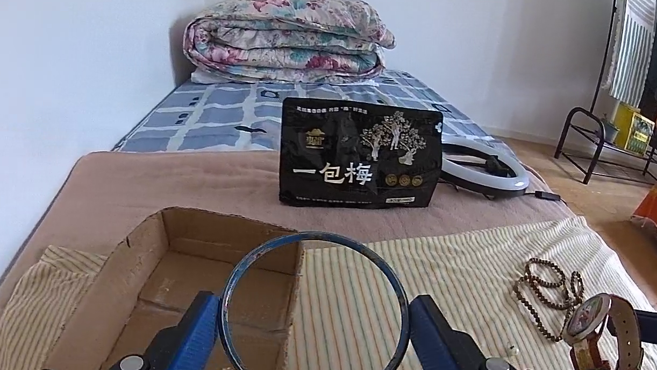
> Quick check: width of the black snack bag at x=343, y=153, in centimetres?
14.7 cm or so.
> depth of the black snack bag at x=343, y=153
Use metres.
I'd estimate 0.448 m.
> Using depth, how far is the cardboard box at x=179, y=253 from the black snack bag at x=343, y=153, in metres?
Estimated: 0.250 m.
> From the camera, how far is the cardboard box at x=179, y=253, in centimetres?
Depth: 35.9 cm.
